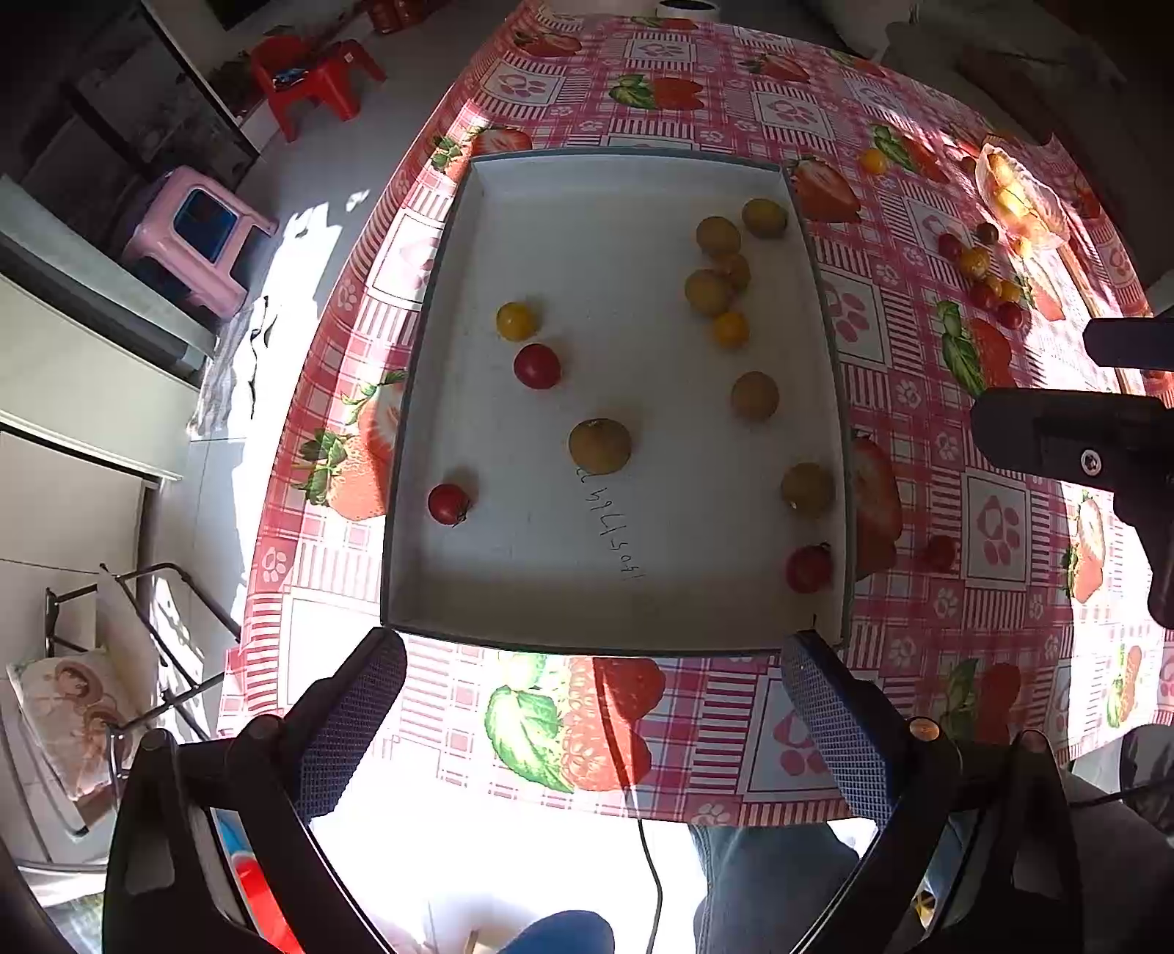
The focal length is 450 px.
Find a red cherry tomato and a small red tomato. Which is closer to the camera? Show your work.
Red cherry tomato: at (808, 568), depth ≈ 19.0 cm
Small red tomato: at (536, 365), depth ≈ 21.3 cm
Depths: 19.0 < 21.3
Closer to the camera: red cherry tomato
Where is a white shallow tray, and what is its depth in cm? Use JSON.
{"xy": [580, 233], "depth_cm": 24.7}
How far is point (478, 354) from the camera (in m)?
0.236
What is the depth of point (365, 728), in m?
0.079
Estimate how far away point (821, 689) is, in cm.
8.3
